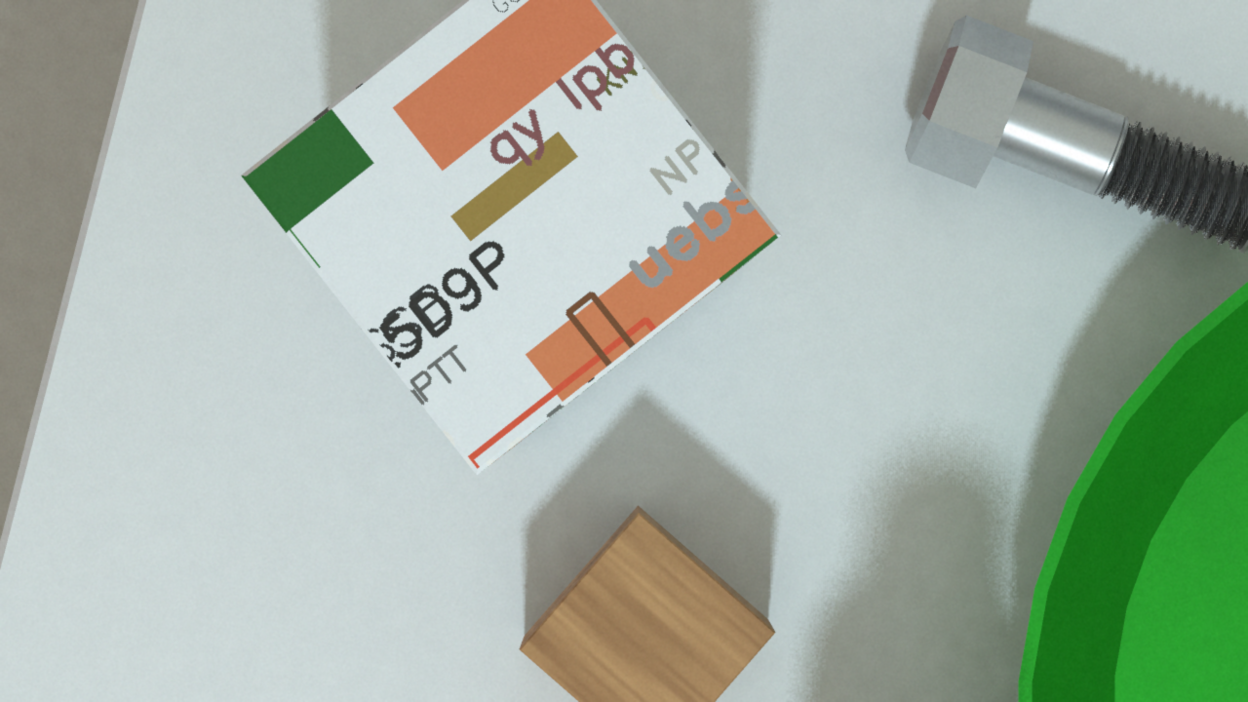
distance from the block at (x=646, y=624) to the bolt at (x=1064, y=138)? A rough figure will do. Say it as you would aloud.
one hundred forty-four millimetres
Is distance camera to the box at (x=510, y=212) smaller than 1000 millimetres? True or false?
true
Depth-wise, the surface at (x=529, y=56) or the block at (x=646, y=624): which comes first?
the surface at (x=529, y=56)
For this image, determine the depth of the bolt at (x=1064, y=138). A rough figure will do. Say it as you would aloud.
seven hundred eighty-seven millimetres
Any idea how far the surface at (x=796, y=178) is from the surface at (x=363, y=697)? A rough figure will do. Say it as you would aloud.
one hundred fifty-seven millimetres
